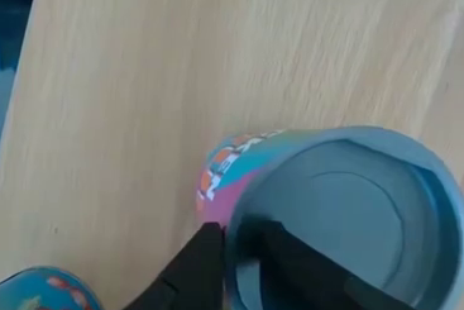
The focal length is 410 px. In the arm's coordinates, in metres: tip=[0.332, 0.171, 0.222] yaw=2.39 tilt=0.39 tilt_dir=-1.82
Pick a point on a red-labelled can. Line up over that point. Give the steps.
Red-labelled can: at (352, 232)
Where the gripper would land: (256, 208)
Gap right in the picture ≈ 0.030 m
Gap up in the picture ≈ 0.001 m
Picture right, in the arm's axes = (cos(yaw), sin(yaw)) = (cos(2.39), sin(2.39)) = (-0.731, 0.683)
Picture up, in the arm's axes = (-sin(yaw), cos(yaw)) = (-0.683, -0.731)
Move = gap right × picture right + gap up × picture up = 0.030 × (-0.731, 0.683) + 0.001 × (-0.683, -0.731) = (-0.023, 0.020) m
Goal = tip + move = (0.332, 0.171) + (-0.023, 0.020) = (0.309, 0.191) m
Distance to move = √((-0.023)² + 0.020²) = 0.030 m
Lined up before moving (within 0.02 m)? 0.030 ≥ 0.02, so no
